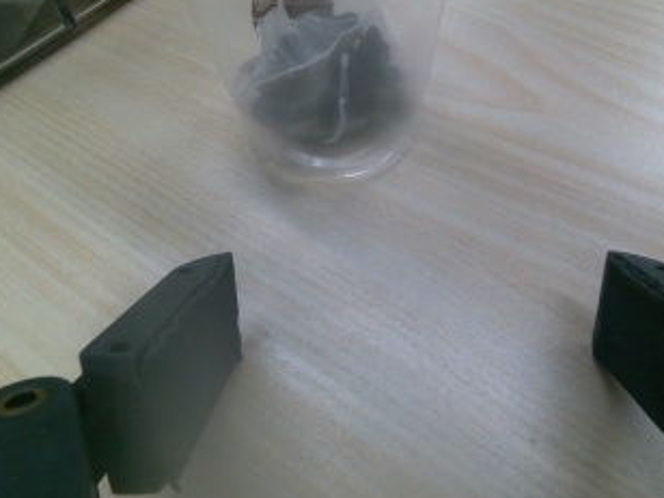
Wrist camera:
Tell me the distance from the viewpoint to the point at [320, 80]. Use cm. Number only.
10.3
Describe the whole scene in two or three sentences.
The view looks down at a pale surface with a wood-grain pattern, with a dark gripper finger on each side of the picture. Near the top is a see-through cup with crumpled dark material inside, and its upper part is cut off by the edge of the photo. A dark-edged object is partly visible in the top left corner.
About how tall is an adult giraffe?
About 4.5 to 5.5 metres
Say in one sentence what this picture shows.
A robot gripper's two dark fingers are open above a light wood-grain surface, with a clear plastic cup holding something dark just beyond them.
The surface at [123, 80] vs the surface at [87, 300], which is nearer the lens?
surface at [87, 300]
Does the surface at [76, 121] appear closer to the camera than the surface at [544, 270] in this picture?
No.
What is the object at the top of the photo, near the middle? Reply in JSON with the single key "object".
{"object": "clear plastic cup"}
